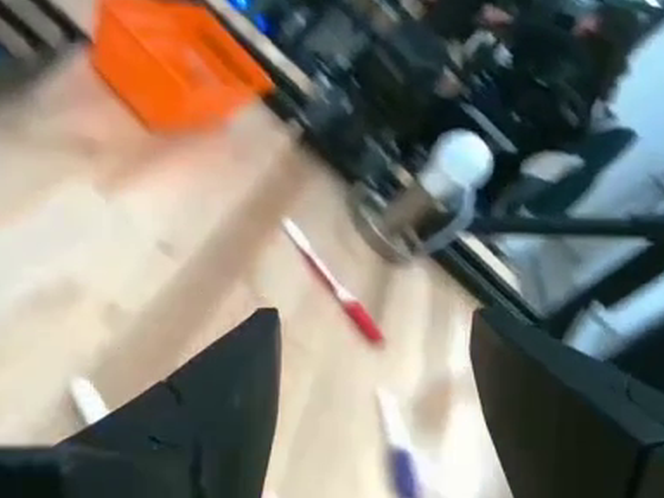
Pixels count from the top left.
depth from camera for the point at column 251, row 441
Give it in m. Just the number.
0.081

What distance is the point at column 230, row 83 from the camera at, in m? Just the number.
0.566

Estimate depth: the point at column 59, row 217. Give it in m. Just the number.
0.339

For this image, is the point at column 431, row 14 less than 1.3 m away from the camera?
Yes

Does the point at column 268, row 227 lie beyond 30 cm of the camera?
Yes

